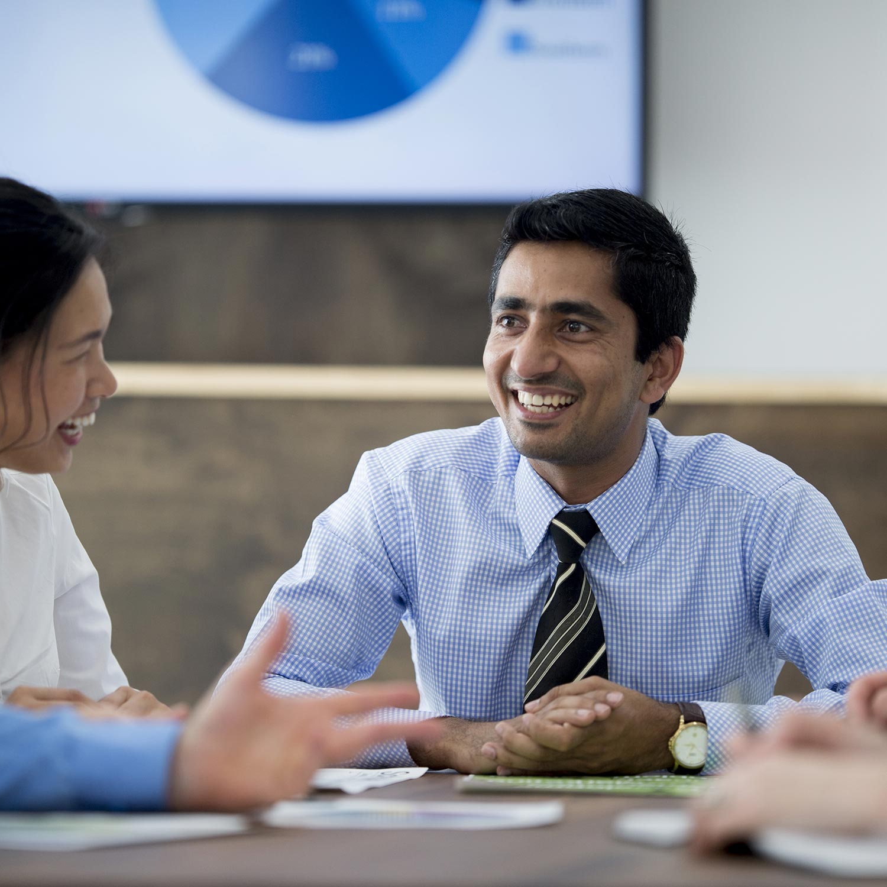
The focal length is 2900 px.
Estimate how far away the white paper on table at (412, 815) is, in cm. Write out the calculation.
Edge pixels: (261, 814), (563, 814)
Real size ≈ 20.3 cm
Size in the image = 563 − 261 = 302 px
Distance = focal length × real size ÷ size in the image = 2900 × 20.3 ÷ 302 = 194.9 cm
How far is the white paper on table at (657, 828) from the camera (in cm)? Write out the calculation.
Edge pixels: (612, 828), (692, 828)
Real size ≈ 5.3 cm
Size in the image = 692 − 612 = 80 px
Distance = focal length × real size ÷ size in the image = 2900 × 5.3 ÷ 80 = 192.1 cm
